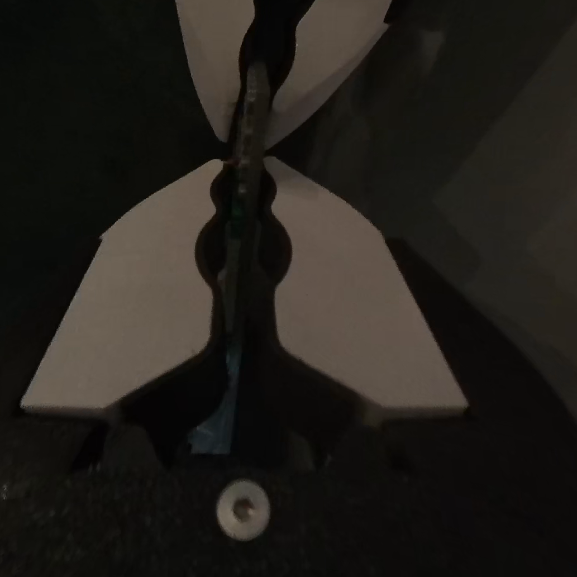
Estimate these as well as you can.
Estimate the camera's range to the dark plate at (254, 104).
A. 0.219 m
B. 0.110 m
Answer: B. 0.110 m
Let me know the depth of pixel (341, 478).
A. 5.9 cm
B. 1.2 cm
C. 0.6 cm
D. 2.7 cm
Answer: A. 5.9 cm
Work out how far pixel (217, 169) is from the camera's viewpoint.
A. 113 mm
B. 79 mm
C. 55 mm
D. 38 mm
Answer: A. 113 mm
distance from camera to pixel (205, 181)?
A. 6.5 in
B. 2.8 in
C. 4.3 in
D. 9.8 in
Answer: C. 4.3 in
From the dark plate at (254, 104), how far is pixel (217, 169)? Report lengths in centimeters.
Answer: 2.0 cm
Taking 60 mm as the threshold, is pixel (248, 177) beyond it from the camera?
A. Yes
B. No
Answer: A. Yes
